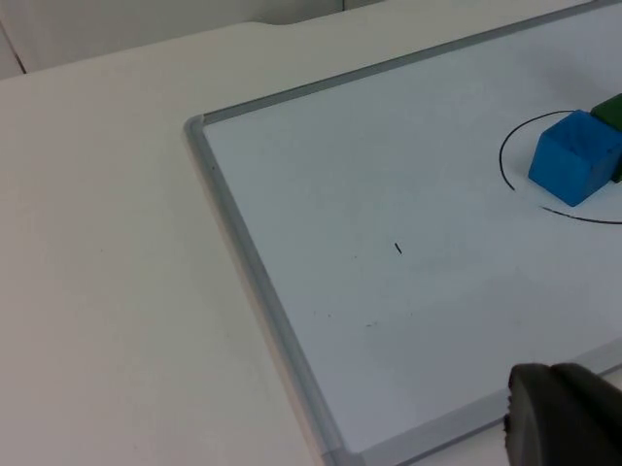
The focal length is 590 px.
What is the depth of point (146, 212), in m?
0.533
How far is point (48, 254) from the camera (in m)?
0.505
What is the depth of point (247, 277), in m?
0.480
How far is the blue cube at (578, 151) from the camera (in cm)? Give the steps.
Real size ≈ 7.0 cm
Edge pixels: (553, 194), (598, 120)
Size in the image = √((598 − 553)² + (194 − 120)²) = 87 px
Depth = focal length × real size / size in the image = 590 × 7.0 / 87 = 47.5 cm
